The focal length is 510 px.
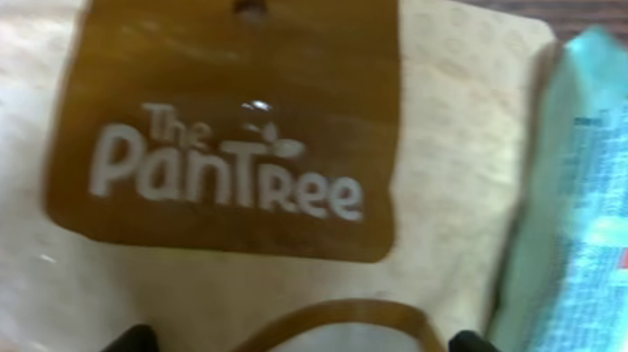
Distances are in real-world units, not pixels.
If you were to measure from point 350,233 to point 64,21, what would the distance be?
0.073m

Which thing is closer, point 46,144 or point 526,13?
point 46,144

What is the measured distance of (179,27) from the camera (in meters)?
0.105

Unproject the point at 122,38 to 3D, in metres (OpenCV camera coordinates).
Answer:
(-0.039, -0.028, 0.102)

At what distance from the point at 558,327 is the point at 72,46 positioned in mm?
119

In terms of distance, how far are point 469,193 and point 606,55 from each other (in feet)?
0.143

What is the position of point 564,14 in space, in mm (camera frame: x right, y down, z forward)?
(67, -43, 133)

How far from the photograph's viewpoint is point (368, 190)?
10.8 cm

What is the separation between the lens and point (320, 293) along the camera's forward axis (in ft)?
0.344

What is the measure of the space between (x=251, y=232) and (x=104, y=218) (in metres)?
0.028

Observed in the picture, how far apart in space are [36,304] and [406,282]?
0.075 m

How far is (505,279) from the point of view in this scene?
12.2cm

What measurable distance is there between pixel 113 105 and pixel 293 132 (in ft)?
0.116

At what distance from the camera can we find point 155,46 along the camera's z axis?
0.103m

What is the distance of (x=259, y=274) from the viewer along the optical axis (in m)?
0.102

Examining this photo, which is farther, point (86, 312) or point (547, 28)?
point (547, 28)

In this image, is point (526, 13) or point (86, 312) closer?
point (86, 312)

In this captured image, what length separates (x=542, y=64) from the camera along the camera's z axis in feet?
0.422

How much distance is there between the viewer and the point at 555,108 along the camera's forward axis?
0.390ft

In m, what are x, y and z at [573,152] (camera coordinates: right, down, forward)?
(0.058, -0.005, 0.112)

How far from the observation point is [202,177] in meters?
0.099
